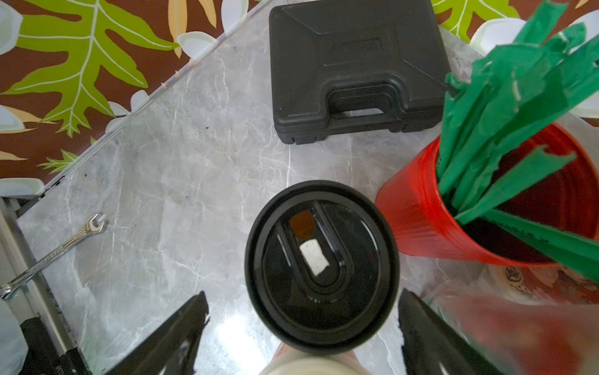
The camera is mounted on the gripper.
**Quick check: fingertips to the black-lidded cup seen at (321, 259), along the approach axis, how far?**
2.1 cm

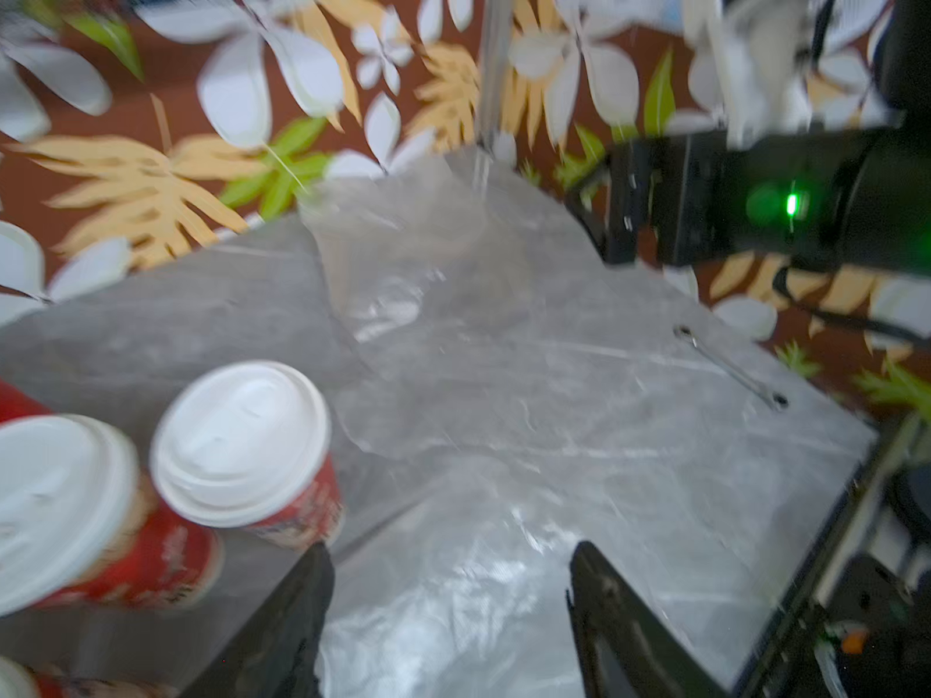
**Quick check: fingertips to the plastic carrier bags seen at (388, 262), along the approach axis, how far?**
37.8 cm

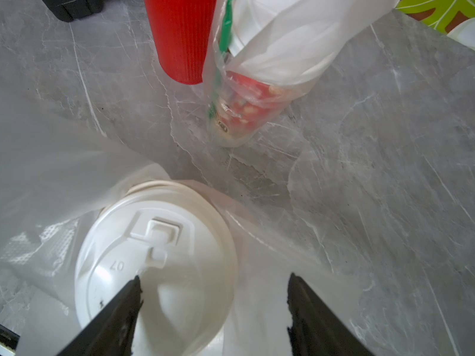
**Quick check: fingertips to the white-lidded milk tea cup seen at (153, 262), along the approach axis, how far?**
0.7 cm

